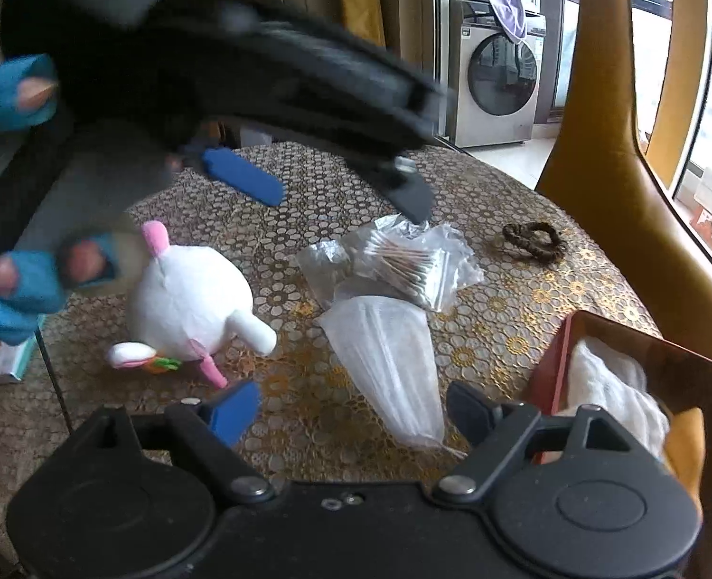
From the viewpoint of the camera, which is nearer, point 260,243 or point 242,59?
point 242,59

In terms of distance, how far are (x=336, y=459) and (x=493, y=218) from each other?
0.310 m

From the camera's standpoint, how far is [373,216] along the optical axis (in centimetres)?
39.5

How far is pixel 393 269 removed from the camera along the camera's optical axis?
0.983 feet

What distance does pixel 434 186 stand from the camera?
0.438 metres

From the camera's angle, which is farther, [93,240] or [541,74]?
[541,74]

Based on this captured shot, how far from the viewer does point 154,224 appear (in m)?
0.227

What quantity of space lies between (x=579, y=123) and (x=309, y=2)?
1.273 meters

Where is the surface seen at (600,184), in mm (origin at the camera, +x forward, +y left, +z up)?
(522, -454, 200)

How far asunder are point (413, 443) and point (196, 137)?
0.656 feet

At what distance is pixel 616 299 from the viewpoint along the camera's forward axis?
0.933ft

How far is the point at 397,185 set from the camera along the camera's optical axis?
4.69 inches

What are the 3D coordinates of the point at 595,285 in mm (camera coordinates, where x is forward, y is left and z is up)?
(299, -242, 6)

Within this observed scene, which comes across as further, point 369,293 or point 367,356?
point 369,293

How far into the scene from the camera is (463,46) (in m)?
1.259

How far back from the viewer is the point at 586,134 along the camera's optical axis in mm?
525

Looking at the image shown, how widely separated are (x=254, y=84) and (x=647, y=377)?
28.9 centimetres

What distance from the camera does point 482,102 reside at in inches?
58.94

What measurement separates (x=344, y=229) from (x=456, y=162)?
230mm

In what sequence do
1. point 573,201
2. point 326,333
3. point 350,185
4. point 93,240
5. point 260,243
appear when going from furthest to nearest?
point 573,201 → point 350,185 → point 260,243 → point 326,333 → point 93,240

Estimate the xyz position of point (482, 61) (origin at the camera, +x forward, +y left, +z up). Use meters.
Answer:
(1.334, -0.589, 1.076)

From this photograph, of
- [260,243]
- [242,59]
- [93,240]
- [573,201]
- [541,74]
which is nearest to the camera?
[242,59]

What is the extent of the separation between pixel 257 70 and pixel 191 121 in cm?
3.7
